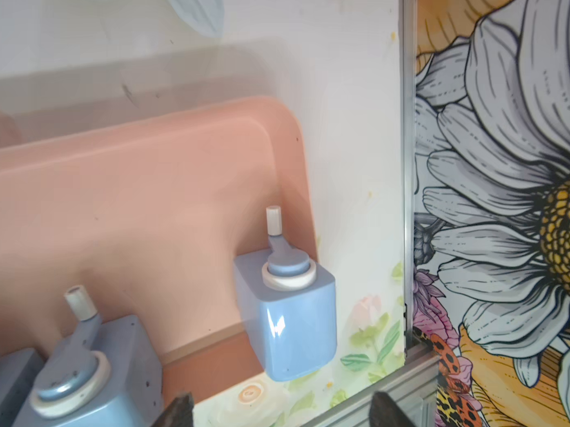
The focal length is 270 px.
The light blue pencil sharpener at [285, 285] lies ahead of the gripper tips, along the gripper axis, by 0.078 metres.
